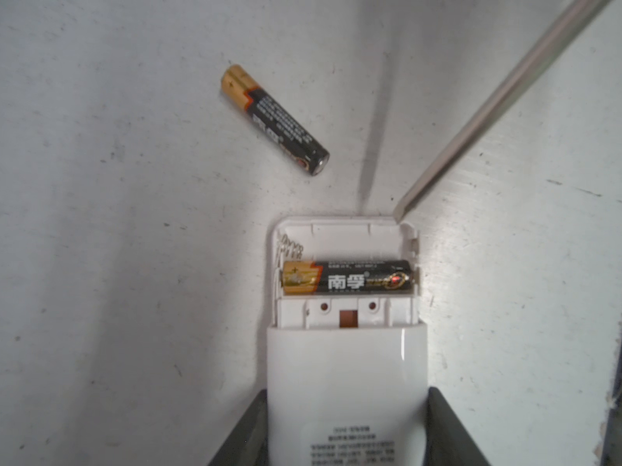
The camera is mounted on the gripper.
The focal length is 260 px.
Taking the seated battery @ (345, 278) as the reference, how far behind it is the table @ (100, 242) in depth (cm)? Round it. about 2 centimeters
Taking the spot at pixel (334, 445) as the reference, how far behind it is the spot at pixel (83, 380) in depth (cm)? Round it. about 3 centimeters
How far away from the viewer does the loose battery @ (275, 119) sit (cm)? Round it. about 10 centimeters
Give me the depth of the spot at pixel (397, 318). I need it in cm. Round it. about 8 centimeters
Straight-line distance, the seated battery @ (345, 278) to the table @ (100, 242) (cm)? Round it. about 9 centimeters
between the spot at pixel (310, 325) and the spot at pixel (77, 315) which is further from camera the spot at pixel (77, 315)
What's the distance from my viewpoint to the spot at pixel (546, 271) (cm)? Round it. about 10 centimeters
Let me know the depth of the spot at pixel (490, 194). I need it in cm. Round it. about 10 centimeters
